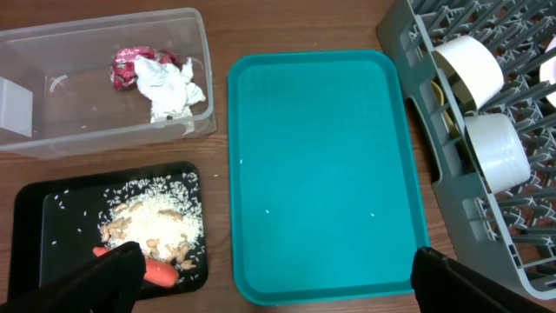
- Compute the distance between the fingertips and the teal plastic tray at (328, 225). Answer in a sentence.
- The fingertips are 0.370 metres from the teal plastic tray.
